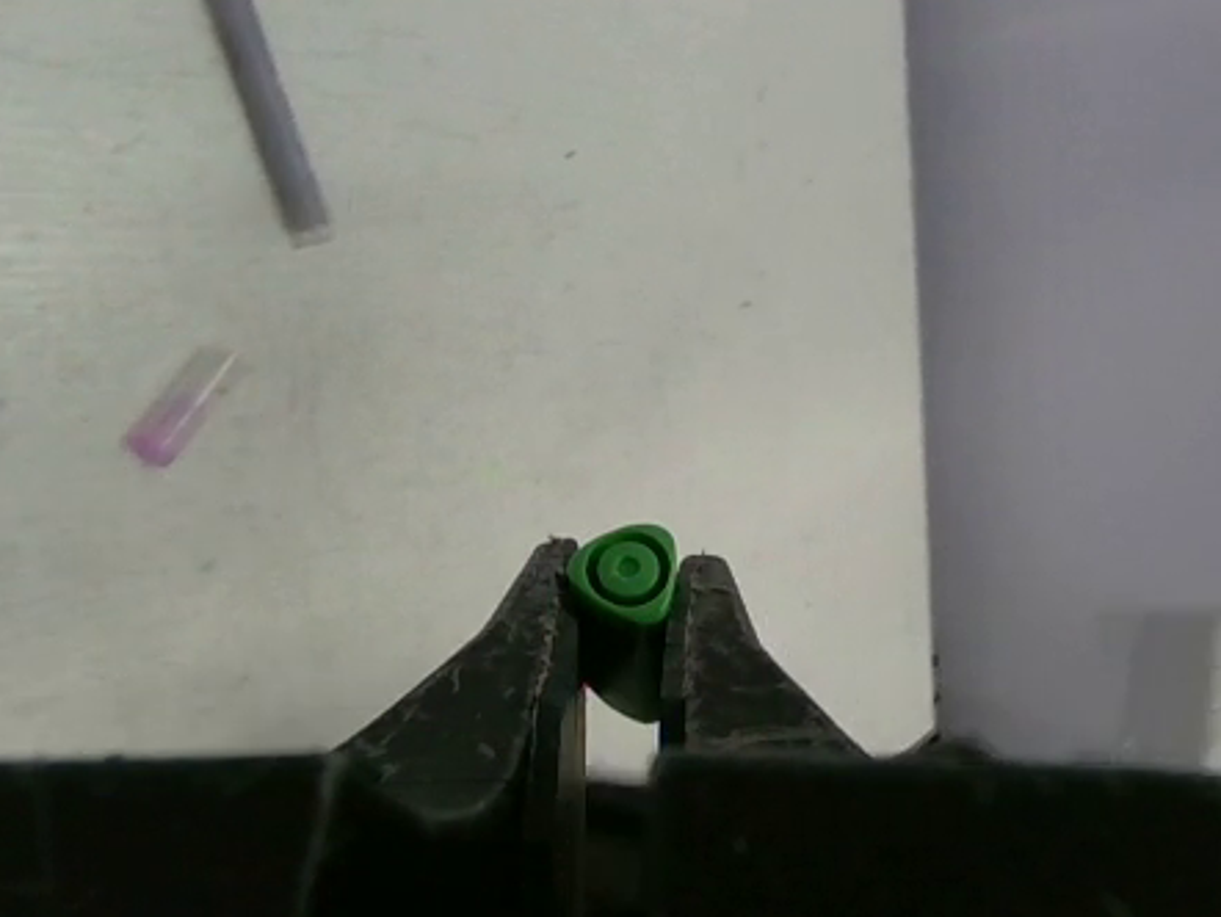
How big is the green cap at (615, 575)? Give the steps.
Actual span ≈ 1.2 cm
Edges: (570, 575), (672, 575)
Span in the image = 672 - 570 = 102 px
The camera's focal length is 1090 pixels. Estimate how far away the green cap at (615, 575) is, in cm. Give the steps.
Depth = focal length × actual span / span in the image = 1090 × 1.2 / 102 = 12.8 cm
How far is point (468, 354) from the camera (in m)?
0.410
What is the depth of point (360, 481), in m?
0.375
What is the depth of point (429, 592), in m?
0.402
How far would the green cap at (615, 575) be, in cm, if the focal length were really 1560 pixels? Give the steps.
Depth = focal length × actual span / span in the image = 1560 × 1.2 / 102 = 18.4 cm
